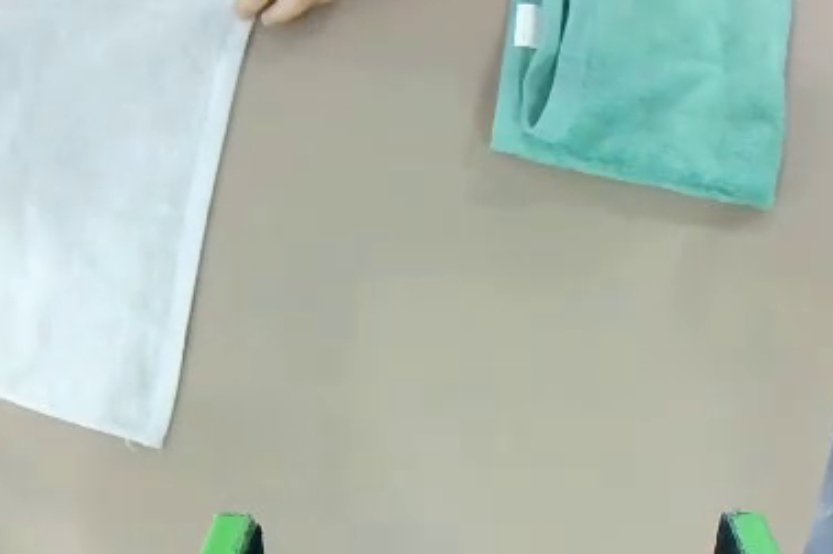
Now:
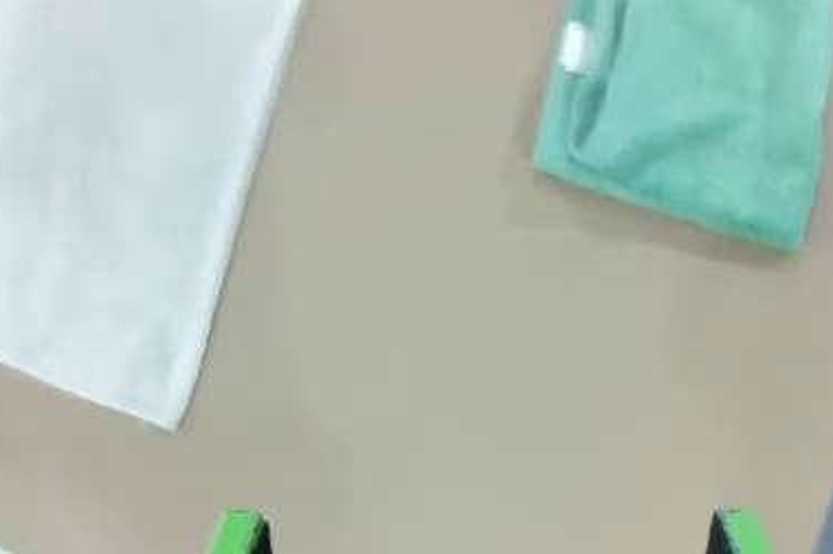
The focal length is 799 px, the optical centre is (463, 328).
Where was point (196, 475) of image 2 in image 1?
[188, 490]
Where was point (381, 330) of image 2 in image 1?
[355, 329]
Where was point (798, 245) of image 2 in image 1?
[770, 202]
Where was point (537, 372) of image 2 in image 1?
[515, 357]
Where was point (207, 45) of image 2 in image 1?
[162, 61]
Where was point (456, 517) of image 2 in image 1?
[447, 511]
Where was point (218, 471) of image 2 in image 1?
[209, 484]
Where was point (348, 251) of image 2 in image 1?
[316, 253]
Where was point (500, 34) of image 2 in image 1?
[448, 20]
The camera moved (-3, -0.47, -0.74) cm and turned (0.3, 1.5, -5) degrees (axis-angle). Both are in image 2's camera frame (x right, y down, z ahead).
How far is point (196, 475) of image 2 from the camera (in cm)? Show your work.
Match in image 1: (188, 490)
Lens distortion: too large to triangulate
Depth by eye ~ 54.7 cm
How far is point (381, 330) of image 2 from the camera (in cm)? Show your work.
Match in image 1: (355, 329)
Lens distortion: small
With the camera's turn undone = (355, 329) rotated by (-0.3, -1.5, 5) degrees = (334, 323)
Disparity in x = 334 - 381 = -47 px
Pixels from centre = 334 - 463 = -129 px
Depth = (focal length * move right - pixels from centre * move ahead) / disparity = (799 * (-3) - (-129) * (-0.74)) / (-47) = (-2397 - 95.46) / (-47) = -2492.46 / (-47) = 53.0 cm
